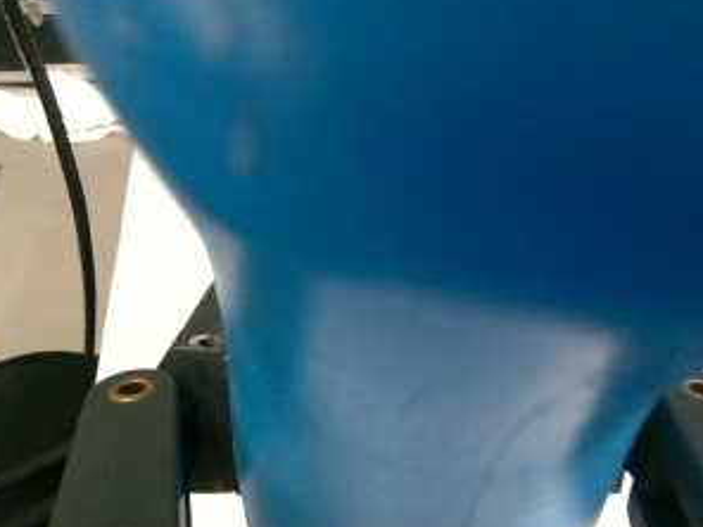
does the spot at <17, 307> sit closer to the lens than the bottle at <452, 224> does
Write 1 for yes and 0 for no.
0

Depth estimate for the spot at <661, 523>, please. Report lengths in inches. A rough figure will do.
Roughly 3 inches from the viewpoint.

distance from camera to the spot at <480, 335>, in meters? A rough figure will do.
0.05 meters.

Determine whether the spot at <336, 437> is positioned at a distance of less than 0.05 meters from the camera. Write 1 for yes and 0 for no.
0

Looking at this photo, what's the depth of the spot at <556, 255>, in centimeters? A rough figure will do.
Looks like 4 centimeters.

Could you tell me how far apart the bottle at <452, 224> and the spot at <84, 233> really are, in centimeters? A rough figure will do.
It comes to 43 centimeters.

